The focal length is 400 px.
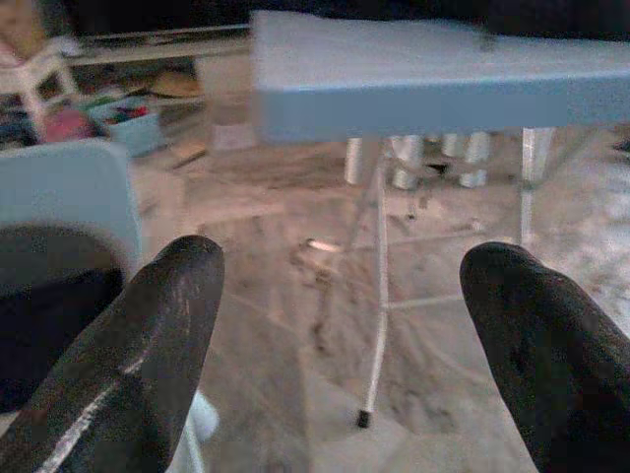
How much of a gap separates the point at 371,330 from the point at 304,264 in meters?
0.298

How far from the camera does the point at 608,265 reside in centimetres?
117.1

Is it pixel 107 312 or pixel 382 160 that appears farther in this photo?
pixel 382 160

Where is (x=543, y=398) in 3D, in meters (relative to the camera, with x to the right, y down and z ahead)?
(0.038, 0.028, 0.068)

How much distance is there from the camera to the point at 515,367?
0.251 feet

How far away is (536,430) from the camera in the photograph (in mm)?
70

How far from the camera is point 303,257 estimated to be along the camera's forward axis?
121.5cm

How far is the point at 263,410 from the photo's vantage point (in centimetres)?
86.1

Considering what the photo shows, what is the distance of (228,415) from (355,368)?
29.7cm

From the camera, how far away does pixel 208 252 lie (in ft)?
0.300

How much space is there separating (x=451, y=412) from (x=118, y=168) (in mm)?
780

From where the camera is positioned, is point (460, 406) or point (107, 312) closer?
point (107, 312)

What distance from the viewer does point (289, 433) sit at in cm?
82.5

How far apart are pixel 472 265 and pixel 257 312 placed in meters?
1.002

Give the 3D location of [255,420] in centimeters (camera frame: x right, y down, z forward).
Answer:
(-13.2, 39.5, 84.7)

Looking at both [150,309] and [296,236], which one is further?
[296,236]

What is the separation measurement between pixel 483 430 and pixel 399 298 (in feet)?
1.206

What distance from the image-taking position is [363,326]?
39.83 inches

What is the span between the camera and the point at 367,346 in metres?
0.968

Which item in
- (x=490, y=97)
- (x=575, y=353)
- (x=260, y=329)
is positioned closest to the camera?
(x=575, y=353)

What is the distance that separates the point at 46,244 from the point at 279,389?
608 mm

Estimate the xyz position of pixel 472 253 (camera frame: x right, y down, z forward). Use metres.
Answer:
(0.038, 0.005, 0.099)

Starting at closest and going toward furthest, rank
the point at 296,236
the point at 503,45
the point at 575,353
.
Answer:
the point at 575,353 < the point at 503,45 < the point at 296,236
